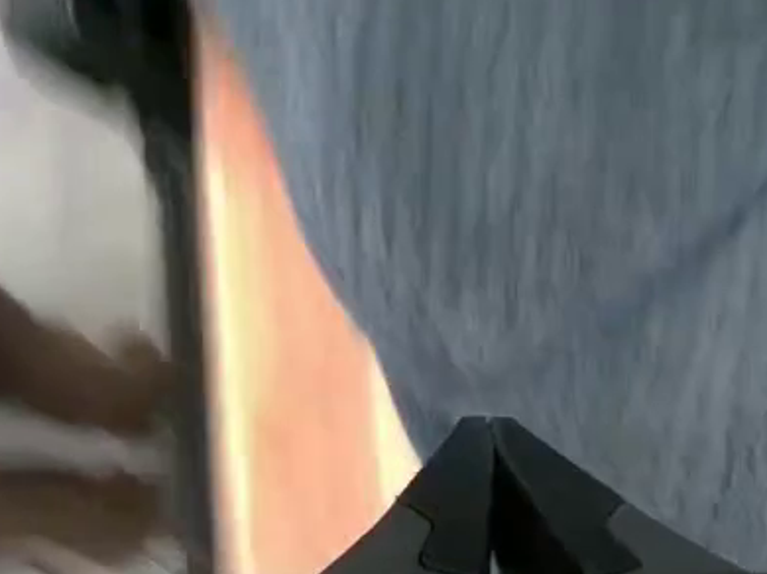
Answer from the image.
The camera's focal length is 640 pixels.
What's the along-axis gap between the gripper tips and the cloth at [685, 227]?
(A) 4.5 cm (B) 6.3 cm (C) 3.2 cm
B
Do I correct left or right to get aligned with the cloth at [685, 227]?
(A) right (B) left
A
